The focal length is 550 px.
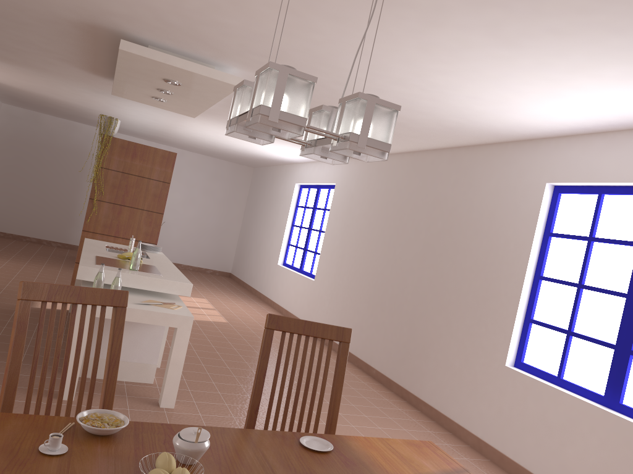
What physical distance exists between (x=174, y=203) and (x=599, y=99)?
9.67m

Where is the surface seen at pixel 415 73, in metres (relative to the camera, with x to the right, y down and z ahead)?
(0.62, -1.02, 3.43)

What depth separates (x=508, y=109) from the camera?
12.3 feet

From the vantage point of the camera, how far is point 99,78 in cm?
586

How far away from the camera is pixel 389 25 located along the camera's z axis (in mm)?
2779

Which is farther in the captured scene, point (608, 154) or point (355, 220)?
point (355, 220)

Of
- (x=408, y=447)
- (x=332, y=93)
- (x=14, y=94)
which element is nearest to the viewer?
(x=408, y=447)

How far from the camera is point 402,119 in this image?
15.4 feet

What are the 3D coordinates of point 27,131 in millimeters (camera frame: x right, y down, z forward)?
(-5538, -2031, 10504)

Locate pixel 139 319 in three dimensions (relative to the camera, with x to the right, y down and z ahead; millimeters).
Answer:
(-1170, 545, 3621)

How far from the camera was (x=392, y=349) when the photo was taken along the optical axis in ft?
18.6

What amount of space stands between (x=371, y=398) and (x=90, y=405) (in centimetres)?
365

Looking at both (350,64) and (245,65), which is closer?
(350,64)

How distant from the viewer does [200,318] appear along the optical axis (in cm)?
698

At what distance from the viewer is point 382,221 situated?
6.40m

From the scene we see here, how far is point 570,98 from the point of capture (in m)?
3.26

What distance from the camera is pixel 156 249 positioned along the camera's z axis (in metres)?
5.94

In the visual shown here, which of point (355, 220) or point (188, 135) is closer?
point (355, 220)

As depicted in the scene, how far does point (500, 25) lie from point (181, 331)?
268 cm

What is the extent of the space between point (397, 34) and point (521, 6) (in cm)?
74

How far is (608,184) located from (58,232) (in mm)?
10076

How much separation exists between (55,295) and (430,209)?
4330 mm

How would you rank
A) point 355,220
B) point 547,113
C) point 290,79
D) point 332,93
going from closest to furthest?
point 290,79 < point 547,113 < point 332,93 < point 355,220
